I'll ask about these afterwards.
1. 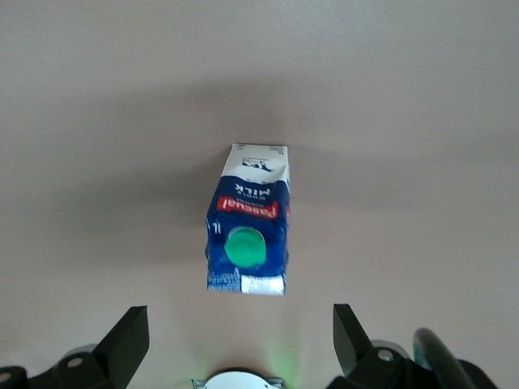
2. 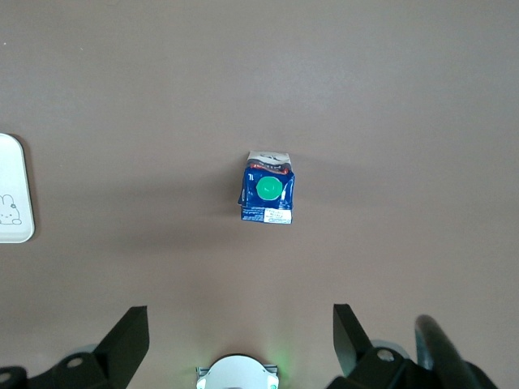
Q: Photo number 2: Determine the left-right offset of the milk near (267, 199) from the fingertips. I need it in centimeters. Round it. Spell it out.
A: right: two centimetres
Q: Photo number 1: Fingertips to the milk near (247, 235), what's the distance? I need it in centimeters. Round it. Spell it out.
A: ten centimetres
